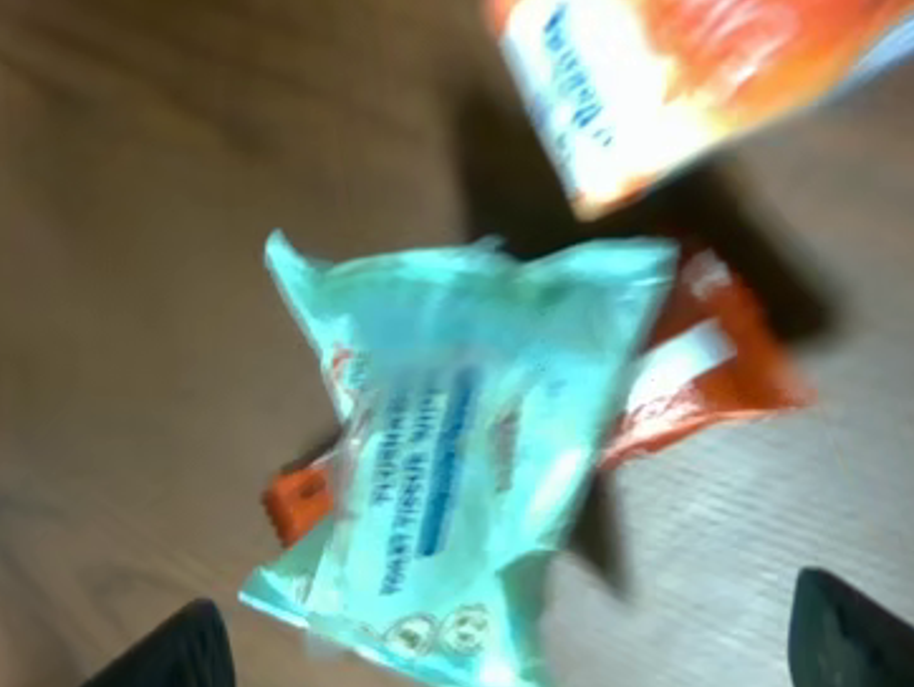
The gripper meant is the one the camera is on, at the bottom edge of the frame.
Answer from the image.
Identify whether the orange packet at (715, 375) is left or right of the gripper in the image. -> Compared with the jaws, the orange packet at (715, 375) is off to the right.
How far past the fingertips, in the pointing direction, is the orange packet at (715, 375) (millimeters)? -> The approach depth from the fingertips to the orange packet at (715, 375) is about 88 millimeters.
